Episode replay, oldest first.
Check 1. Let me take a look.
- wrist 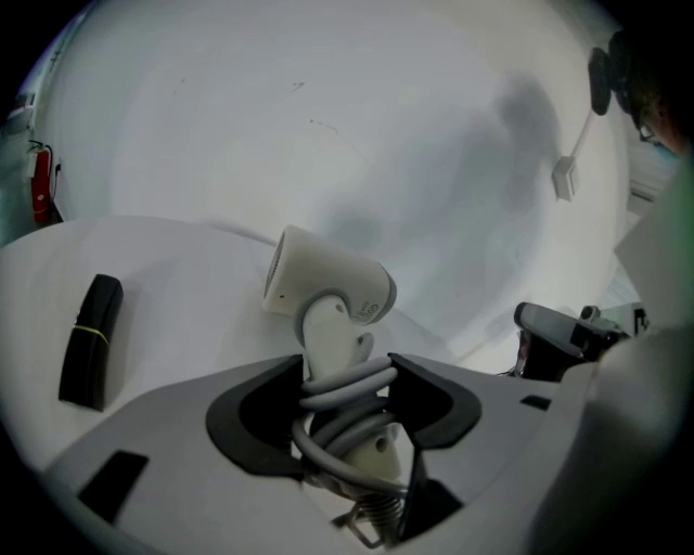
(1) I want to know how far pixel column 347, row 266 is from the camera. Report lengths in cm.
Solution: about 12.5 cm
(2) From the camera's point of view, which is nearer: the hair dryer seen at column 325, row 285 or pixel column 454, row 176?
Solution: the hair dryer seen at column 325, row 285
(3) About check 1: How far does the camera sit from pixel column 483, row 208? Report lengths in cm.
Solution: about 25.1 cm
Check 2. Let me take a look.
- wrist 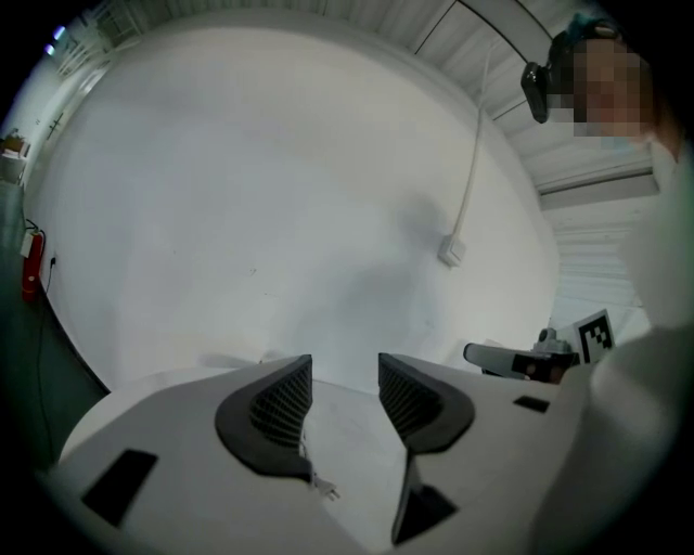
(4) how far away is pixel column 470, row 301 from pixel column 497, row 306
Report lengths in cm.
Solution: about 26.1 cm
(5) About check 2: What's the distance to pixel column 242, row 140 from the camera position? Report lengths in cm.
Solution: about 36.7 cm
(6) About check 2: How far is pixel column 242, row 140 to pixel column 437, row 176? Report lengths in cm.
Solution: about 69.6 cm
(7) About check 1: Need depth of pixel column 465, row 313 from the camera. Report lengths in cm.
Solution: about 38.0 cm
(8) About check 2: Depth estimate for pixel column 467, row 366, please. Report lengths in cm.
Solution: about 60.1 cm
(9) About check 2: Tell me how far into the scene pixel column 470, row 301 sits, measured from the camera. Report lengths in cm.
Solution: about 59.4 cm
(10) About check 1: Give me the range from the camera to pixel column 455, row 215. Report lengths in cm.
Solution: about 25.9 cm
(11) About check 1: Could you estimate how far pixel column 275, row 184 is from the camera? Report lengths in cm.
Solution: about 23.2 cm
